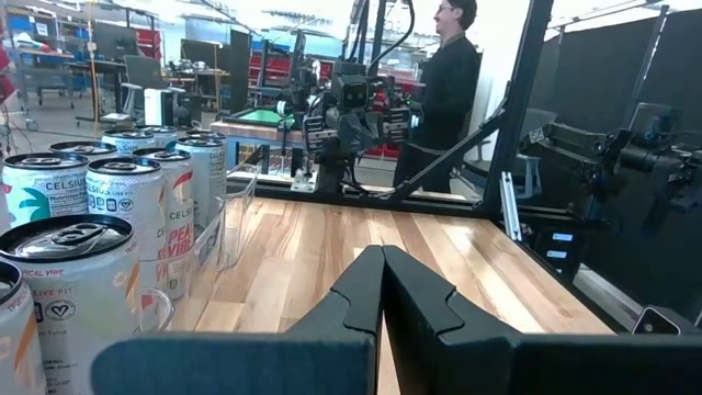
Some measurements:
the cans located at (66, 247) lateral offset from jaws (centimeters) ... left by 15.3
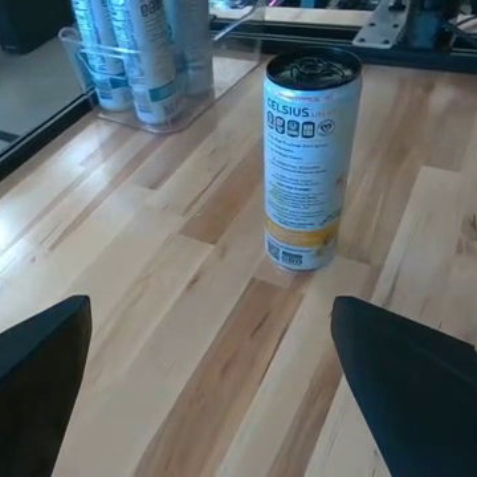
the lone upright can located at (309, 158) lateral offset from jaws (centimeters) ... right by 6.9
